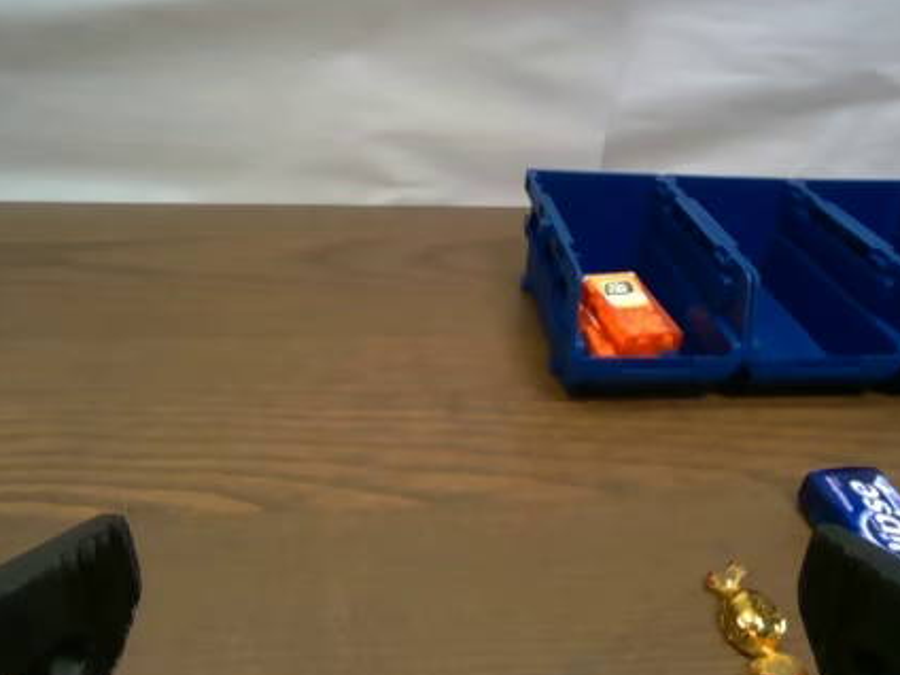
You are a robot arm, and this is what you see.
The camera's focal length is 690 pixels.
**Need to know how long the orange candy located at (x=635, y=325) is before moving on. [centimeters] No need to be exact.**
About 6 cm.

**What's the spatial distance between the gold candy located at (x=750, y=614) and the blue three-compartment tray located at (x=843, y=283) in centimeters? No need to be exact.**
Approximately 25 cm.

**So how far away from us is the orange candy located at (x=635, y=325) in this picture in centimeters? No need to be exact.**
It's about 39 cm away.

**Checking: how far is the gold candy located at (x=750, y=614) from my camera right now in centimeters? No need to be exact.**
Maybe 27 cm.

